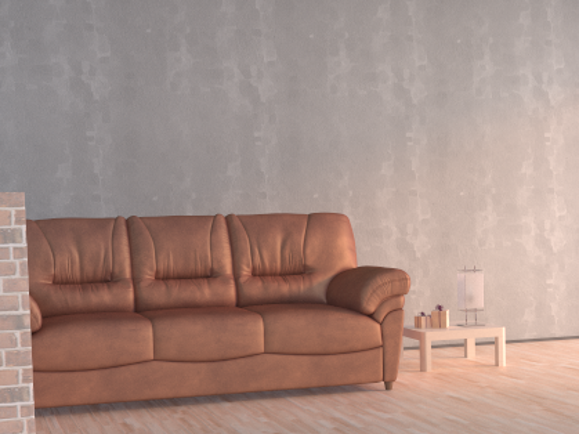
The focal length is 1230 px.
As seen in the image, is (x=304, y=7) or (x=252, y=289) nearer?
(x=252, y=289)

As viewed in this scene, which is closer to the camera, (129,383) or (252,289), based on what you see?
(129,383)

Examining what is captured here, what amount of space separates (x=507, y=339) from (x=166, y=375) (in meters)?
3.19

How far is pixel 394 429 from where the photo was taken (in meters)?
5.38

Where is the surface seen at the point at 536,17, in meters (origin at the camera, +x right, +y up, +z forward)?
(1.75, 1.42, 8.63)

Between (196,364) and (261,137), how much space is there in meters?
2.27

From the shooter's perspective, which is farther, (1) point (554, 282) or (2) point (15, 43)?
(1) point (554, 282)

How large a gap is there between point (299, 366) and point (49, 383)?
48.9 inches

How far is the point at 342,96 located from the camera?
27.1ft

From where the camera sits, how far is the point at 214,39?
806cm

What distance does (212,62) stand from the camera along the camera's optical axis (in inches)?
317

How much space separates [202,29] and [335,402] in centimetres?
293

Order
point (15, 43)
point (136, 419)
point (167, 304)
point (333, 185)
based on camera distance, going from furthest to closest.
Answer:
point (333, 185) > point (15, 43) > point (167, 304) > point (136, 419)

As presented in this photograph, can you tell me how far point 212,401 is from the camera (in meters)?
6.40

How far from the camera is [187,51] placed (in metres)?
8.02

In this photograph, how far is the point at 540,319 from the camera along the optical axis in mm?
8643

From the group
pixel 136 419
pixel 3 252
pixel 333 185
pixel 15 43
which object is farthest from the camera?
pixel 333 185

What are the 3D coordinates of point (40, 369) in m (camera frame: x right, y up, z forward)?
(-1.19, -0.74, 6.07)

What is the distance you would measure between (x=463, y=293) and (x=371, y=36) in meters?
1.95

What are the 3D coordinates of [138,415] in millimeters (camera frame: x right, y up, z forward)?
(-726, -966, 6048)

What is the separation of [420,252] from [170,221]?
2.08m

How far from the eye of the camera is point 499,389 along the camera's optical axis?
6430mm

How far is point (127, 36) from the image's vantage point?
7923 mm
